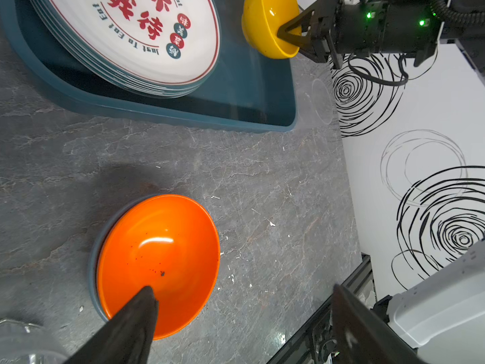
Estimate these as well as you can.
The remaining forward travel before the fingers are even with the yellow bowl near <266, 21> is 0.272 m.
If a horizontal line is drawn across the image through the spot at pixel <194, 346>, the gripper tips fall above it.
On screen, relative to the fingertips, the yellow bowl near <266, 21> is higher.
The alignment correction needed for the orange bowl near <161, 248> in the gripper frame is 0.089 m to the left and 0.096 m down.
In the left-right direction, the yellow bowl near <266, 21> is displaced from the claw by 0.032 m to the right.
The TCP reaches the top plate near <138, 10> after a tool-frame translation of 0.115 m to the left, 0.122 m up and 0.239 m forward.
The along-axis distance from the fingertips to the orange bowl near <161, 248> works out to 0.122 m.
